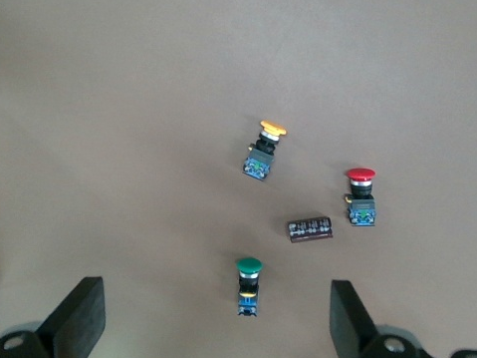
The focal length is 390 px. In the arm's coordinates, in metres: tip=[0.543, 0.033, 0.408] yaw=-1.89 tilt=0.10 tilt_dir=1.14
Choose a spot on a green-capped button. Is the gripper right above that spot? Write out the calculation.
Green-capped button: pixel (249, 266)
Spot straight below the gripper: (263, 163)
Gap right in the picture ≈ -0.022 m
Gap up in the picture ≈ -0.153 m
Picture right, in the arm's axes = (cos(yaw), sin(yaw)) = (cos(-1.89), sin(-1.89)) = (-0.314, -0.949)
Picture up, in the arm's axes = (-sin(yaw), cos(yaw)) = (0.949, -0.314)
Move = gap right · picture right + gap up · picture up = -0.022 · (-0.314, -0.949) + (-0.153) · (0.949, -0.314) = (-0.138, 0.069) m
Target = tip + move = (0.543, 0.033) + (-0.138, 0.069) = (0.405, 0.102) m
Distance to move = √((-0.138)² + 0.069²) = 0.154 m
Lined up (within 0.02 m)? 0.154 ≥ 0.02, so no
